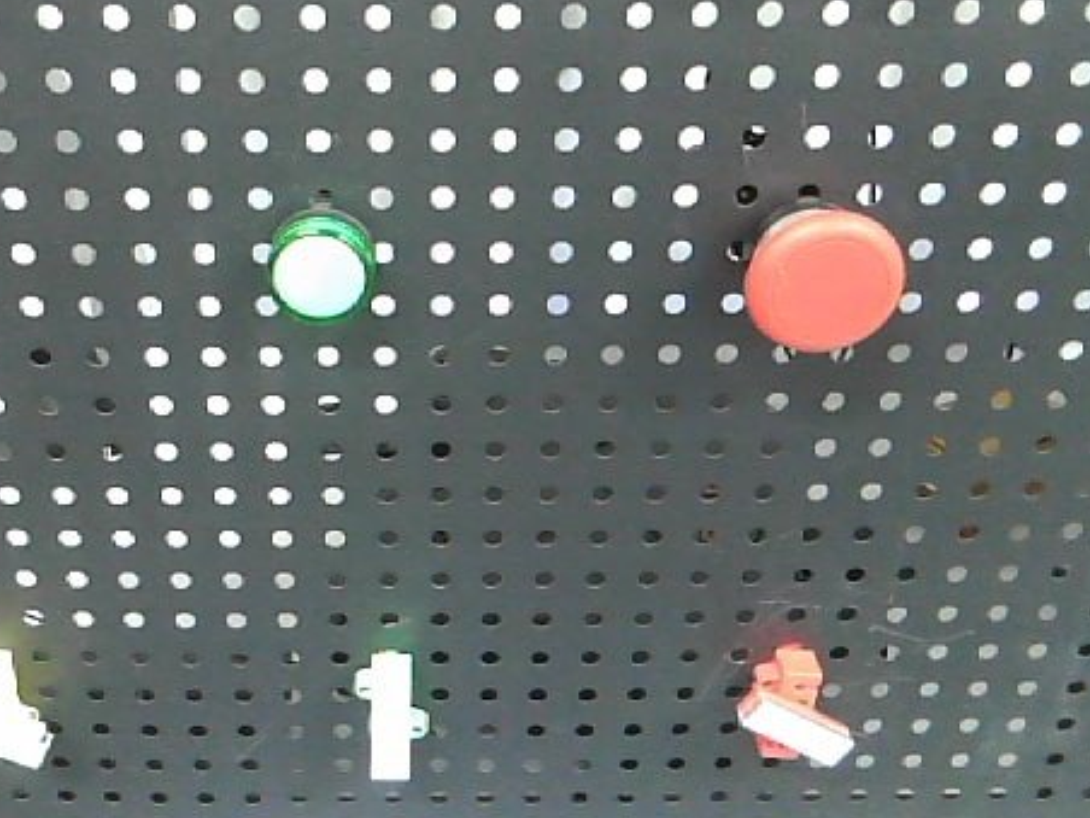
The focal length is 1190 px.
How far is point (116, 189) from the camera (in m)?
0.306
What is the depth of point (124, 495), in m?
0.348
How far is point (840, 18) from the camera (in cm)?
29.0
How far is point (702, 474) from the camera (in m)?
0.345
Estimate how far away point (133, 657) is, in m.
0.379
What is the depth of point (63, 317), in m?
0.322
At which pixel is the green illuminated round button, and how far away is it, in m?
(321, 264), 0.302 m
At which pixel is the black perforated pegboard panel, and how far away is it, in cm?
(232, 298), 32.0 cm
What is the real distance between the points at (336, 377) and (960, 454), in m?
0.183
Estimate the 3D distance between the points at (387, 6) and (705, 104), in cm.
8.3
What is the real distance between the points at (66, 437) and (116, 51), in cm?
11.5
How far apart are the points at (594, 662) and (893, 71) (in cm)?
20.2
